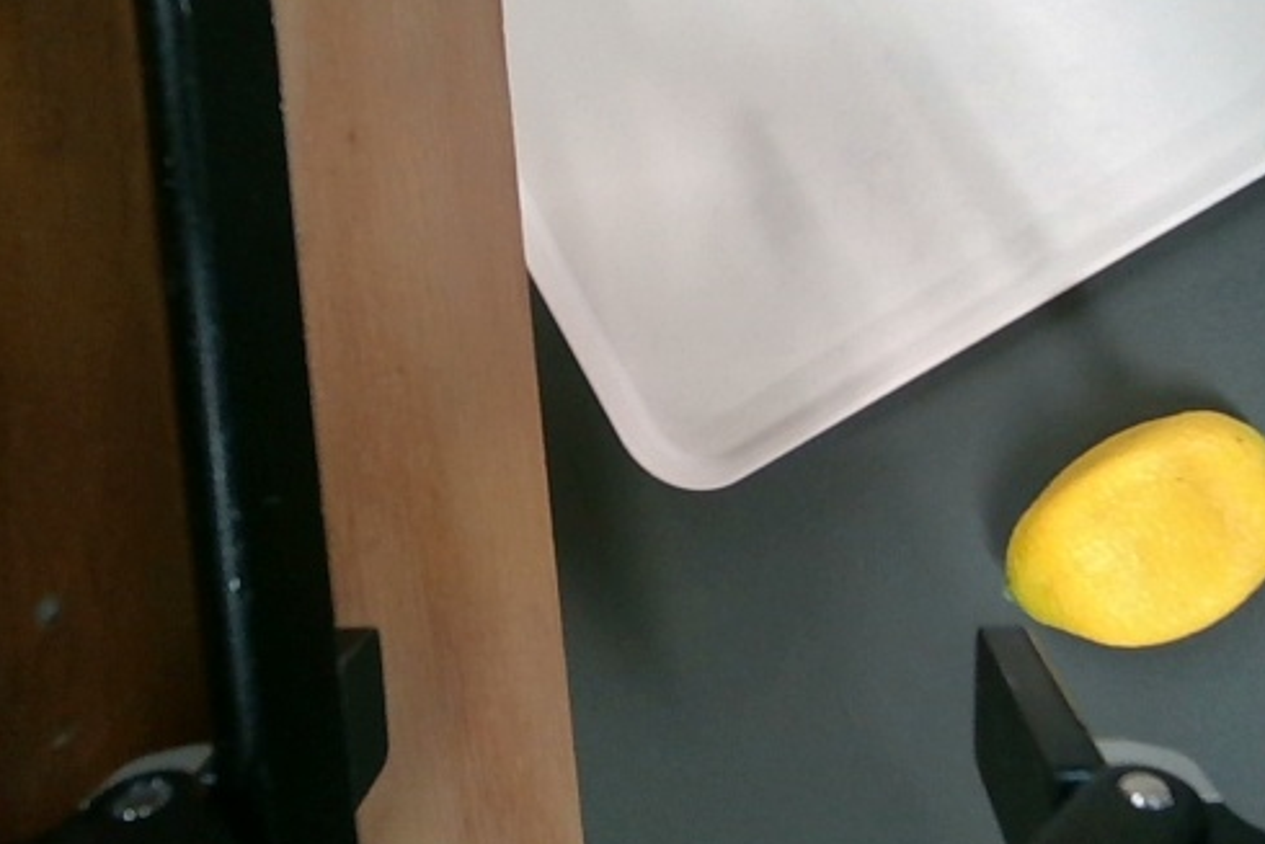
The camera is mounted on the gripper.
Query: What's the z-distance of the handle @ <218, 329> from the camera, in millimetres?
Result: 102 mm
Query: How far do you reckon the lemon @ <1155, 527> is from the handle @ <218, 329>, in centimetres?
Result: 24.8 cm
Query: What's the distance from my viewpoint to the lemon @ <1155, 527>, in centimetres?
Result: 27.3 cm
